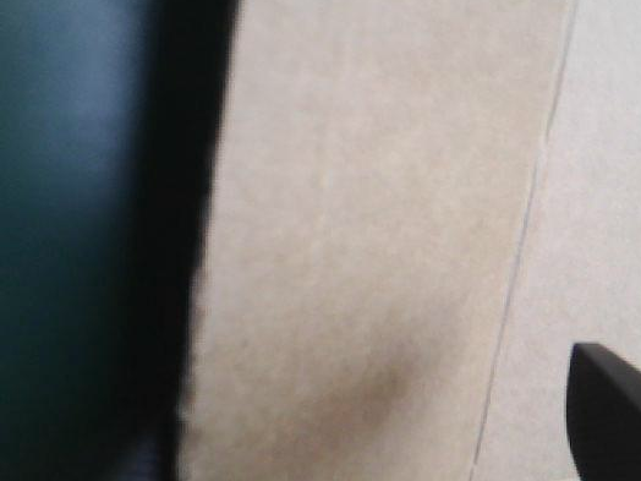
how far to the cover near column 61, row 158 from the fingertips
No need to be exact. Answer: 7 centimeters
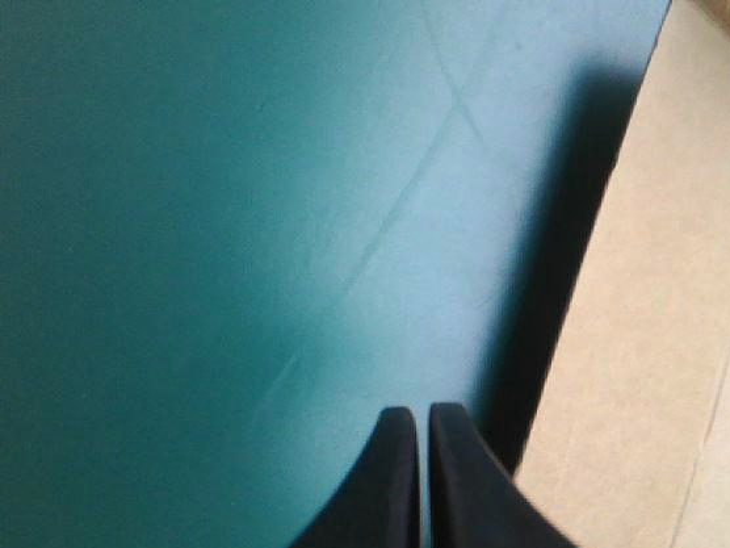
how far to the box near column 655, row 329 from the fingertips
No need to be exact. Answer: 19 centimeters
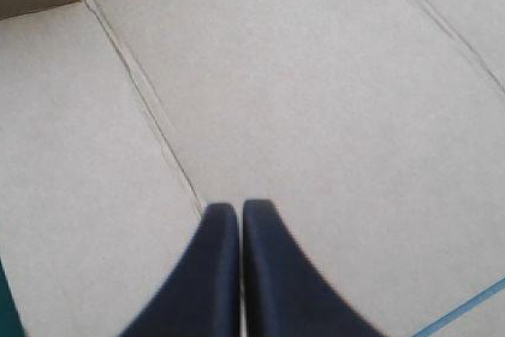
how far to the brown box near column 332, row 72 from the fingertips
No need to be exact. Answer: 23 centimeters
